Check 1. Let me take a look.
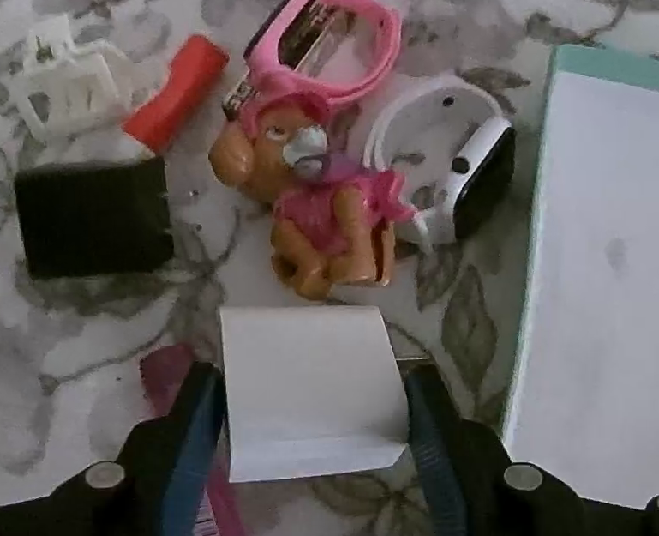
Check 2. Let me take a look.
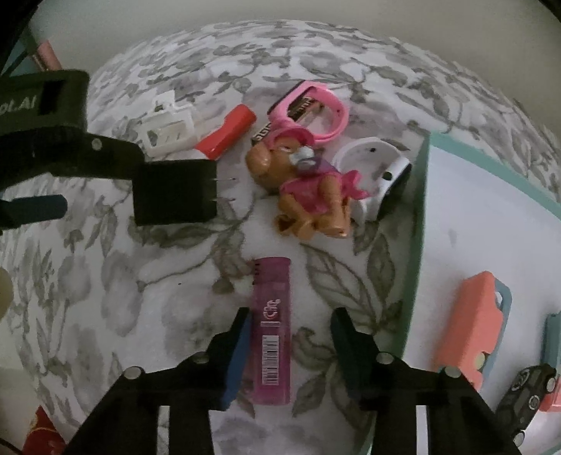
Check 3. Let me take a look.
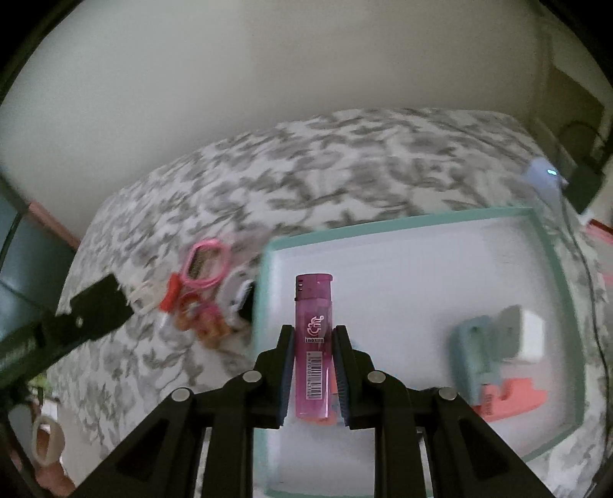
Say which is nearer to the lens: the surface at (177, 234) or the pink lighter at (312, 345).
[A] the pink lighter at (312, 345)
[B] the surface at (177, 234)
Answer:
[A]
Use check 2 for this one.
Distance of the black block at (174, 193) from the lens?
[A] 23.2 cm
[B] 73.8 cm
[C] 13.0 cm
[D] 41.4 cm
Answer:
[C]
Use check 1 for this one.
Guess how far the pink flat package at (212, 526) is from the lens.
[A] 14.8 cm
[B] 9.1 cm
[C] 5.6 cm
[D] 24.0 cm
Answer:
[A]
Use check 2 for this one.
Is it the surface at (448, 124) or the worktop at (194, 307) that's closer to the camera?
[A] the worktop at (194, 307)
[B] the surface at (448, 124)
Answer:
[A]
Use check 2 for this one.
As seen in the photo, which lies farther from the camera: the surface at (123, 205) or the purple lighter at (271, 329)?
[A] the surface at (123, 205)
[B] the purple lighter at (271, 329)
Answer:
[A]
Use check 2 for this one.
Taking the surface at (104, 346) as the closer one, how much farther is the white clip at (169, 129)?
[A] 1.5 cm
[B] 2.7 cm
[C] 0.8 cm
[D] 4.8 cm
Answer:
[D]
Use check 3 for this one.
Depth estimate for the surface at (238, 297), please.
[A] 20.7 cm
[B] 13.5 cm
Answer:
[A]
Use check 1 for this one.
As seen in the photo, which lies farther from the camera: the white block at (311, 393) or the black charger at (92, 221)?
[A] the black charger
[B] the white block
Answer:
[A]
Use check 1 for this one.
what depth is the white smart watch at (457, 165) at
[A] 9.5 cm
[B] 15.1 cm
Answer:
[B]
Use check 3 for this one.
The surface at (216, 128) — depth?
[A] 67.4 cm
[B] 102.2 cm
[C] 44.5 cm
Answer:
[C]
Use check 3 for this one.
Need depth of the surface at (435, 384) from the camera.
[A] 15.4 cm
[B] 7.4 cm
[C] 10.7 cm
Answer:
[A]
